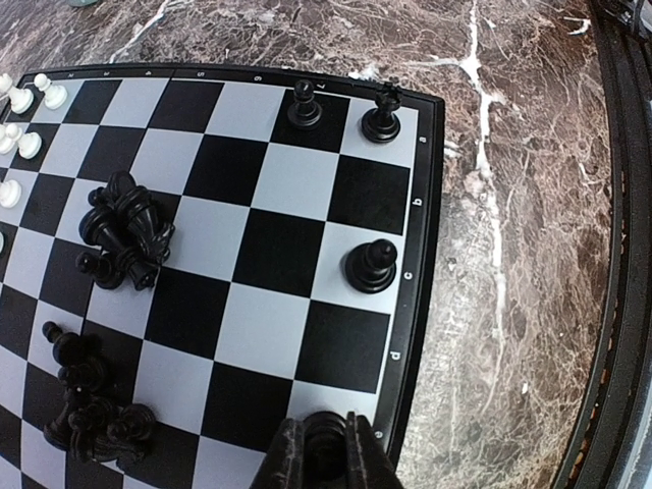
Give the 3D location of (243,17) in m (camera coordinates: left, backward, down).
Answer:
(0.048, -0.192, -0.149)

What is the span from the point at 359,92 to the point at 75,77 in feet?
0.567

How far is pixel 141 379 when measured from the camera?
123 millimetres

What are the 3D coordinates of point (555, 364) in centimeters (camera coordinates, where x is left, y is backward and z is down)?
(-11.9, -14.0, 5.9)

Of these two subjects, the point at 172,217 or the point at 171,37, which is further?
the point at 171,37

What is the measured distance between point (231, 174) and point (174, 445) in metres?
0.116

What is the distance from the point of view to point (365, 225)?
0.139 meters

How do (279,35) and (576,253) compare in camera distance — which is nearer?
(576,253)

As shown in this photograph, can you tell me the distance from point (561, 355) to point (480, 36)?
8.03 inches

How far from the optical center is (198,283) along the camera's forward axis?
0.437 ft

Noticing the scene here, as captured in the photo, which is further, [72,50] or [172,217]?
[72,50]

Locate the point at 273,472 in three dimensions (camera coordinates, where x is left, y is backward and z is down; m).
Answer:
(0.009, -0.060, 0.046)

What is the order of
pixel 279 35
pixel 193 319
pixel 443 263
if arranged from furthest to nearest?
pixel 279 35
pixel 443 263
pixel 193 319

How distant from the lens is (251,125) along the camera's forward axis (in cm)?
15.1

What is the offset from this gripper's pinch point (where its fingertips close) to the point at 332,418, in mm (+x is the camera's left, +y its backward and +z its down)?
(-3, -23, 8)

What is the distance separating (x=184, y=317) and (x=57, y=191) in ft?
0.326

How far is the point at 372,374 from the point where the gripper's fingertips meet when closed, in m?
0.038

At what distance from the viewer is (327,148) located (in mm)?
148

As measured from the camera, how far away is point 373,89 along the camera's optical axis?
15.7 centimetres

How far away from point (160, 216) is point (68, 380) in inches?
3.19

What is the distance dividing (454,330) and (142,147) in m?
0.168

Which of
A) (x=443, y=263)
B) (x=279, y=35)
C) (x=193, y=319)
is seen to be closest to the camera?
(x=193, y=319)

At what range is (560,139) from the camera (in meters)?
0.171

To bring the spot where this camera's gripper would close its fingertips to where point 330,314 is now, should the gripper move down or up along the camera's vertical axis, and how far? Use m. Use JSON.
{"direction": "up", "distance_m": 0.028}

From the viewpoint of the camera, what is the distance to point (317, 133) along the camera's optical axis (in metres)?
0.150

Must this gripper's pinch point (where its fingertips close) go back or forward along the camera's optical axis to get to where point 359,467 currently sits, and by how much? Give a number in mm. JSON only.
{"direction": "back", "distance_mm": 31}

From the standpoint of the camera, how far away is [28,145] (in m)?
0.144
